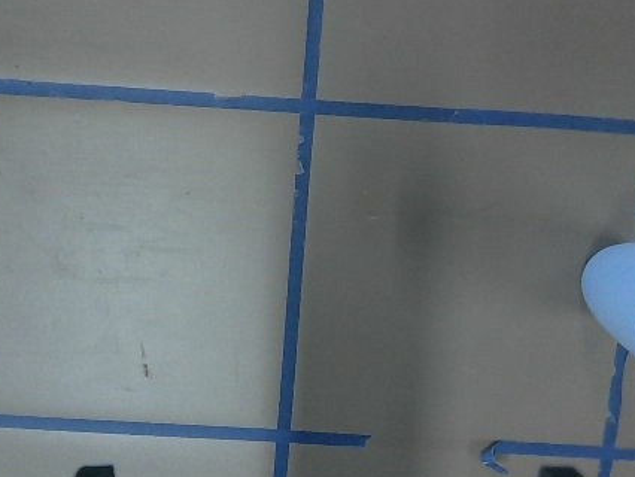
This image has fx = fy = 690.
depth from camera for the point at [79, 394]
Answer: The camera is 48.9 centimeters from the point at [79, 394].
Tell me the distance from the viewpoint to the point at [179, 73].
Answer: Estimated at 45.8 centimeters.
How far is the point at [421, 46] from the point at [522, 279]?
Answer: Close to 17.8 centimeters.
Give me the depth of the point at [522, 279].
Answer: Roughly 50.1 centimeters from the viewpoint.
How far off is the point at [67, 398] from whoever took this picture?
Answer: That's 48.9 centimeters.
Tell me how far it is between the point at [67, 398] and the point at [179, 73].
Answer: roughly 24.5 centimeters
Say the depth of the point at [415, 385].
Answer: That's 50.8 centimeters.
